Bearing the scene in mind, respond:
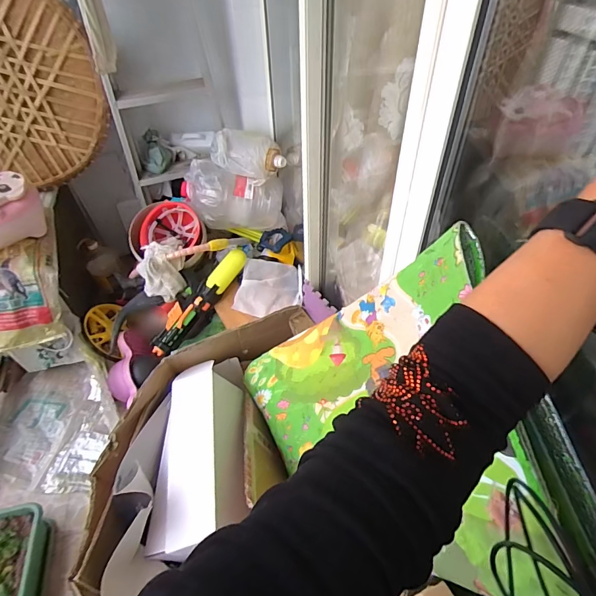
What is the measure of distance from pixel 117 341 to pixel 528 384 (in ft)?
4.98

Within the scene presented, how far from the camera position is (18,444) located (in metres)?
1.42

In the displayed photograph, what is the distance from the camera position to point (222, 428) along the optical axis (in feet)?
3.02

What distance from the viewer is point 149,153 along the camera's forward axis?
1723 mm

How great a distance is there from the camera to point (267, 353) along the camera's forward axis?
967mm

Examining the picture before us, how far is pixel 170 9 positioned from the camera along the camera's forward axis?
138.9 cm

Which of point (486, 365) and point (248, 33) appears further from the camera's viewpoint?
point (248, 33)

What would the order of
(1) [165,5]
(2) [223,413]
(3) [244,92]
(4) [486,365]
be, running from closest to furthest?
(4) [486,365], (2) [223,413], (1) [165,5], (3) [244,92]

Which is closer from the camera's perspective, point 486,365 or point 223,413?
point 486,365

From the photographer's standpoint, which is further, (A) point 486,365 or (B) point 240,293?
(B) point 240,293

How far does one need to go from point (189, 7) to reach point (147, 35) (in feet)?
0.60

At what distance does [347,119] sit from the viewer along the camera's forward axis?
1152 mm

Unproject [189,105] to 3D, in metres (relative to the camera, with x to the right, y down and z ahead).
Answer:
(-0.454, -0.808, 1.649)

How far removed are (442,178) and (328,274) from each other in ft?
3.18

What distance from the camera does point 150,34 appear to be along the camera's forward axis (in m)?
1.42

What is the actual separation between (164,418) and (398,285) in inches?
25.04

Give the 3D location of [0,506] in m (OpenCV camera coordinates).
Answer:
(-0.990, 0.692, 1.309)

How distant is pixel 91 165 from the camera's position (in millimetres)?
1670

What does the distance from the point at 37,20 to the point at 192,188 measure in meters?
0.73

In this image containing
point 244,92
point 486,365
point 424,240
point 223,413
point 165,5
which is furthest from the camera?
point 244,92

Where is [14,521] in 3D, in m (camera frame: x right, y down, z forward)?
(-0.853, 0.672, 1.183)

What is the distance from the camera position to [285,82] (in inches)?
59.29

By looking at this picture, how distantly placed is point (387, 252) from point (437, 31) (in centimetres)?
42.6
